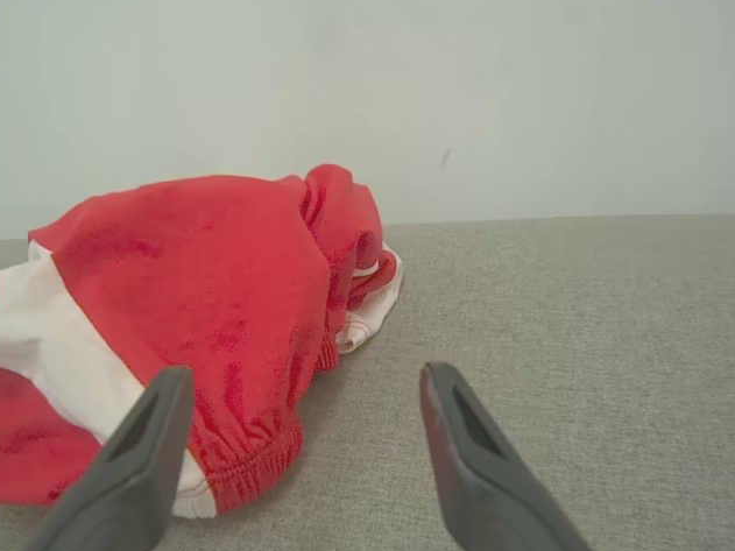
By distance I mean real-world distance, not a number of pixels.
point-to-point distance the point at (111, 211)–the point at (274, 244): 0.061 m
the point at (274, 244) depth value: 0.213 m
nearest pick (the point at (377, 488), the point at (679, 292)): The point at (377, 488)
distance camera to the point at (670, 83): 0.491 m
the point at (111, 211) distance from lens: 0.209 m
the point at (178, 193) distance from lens: 0.223 m
